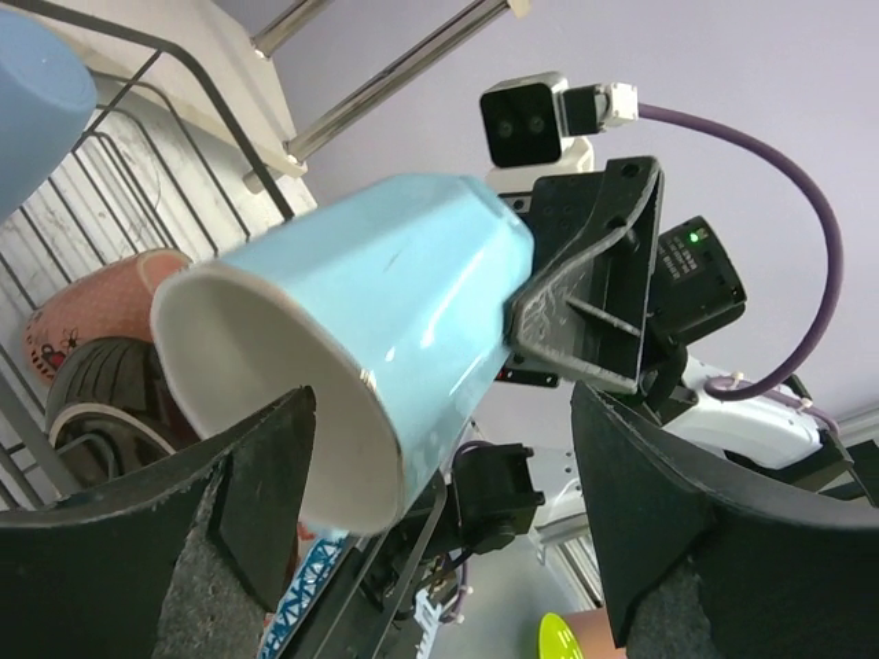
**Question:** After a 20 cm push forward along its pointing axis, is the end effector still shy of the dish rack at 144,181?
**Answer:** yes

**Question:** Find the depth of the light-blue cup at 367,301.
**Answer:** 12.0 cm

**Question:** From the jaws, how far left or right is the light-blue cup at 367,301?
**Answer:** left: 1.6 cm

**Question:** Is the gripper more to the left than the dish rack at 144,181 is?
**Answer:** no

